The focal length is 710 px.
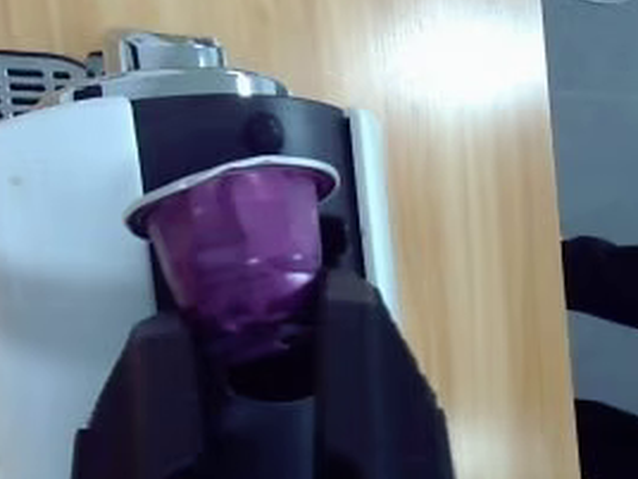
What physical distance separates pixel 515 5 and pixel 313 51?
168 millimetres

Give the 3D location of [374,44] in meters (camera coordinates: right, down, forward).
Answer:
(0.032, -0.112, 0.435)

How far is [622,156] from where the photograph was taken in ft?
5.85

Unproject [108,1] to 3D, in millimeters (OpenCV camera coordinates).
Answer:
(-101, -113, 348)

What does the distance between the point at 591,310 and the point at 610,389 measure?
442 millimetres

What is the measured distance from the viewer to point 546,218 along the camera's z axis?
1.655ft

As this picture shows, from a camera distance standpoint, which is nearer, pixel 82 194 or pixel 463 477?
pixel 82 194

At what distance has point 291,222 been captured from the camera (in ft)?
0.36

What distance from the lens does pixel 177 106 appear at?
0.432ft

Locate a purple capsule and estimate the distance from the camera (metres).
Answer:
[239,249], 0.106 metres

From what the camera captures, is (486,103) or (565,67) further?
(565,67)

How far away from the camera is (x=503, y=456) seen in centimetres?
46.5

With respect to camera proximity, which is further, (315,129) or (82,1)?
(82,1)

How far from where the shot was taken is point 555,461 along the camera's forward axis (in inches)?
19.35

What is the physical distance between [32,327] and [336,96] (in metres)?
0.31

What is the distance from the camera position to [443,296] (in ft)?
1.47

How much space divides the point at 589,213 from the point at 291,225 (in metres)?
1.71

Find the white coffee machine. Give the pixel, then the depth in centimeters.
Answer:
[34, 337], 12.6 centimeters

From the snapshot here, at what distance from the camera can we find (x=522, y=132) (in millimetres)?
497
